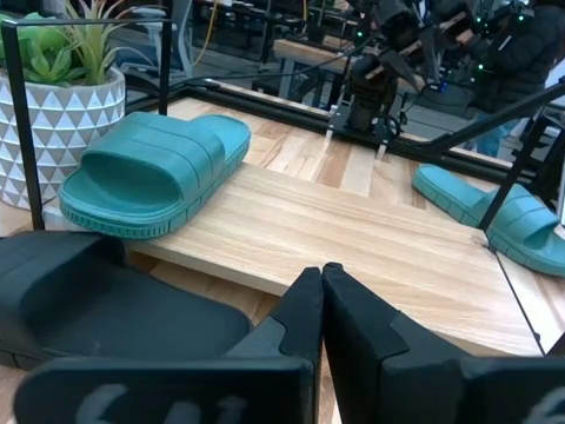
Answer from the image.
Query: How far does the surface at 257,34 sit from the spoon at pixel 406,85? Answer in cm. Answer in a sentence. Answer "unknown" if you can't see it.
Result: unknown
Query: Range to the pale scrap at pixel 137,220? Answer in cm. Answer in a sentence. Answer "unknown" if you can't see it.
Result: unknown
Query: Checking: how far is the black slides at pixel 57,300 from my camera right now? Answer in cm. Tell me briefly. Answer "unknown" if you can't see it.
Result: 23.5 cm or so.
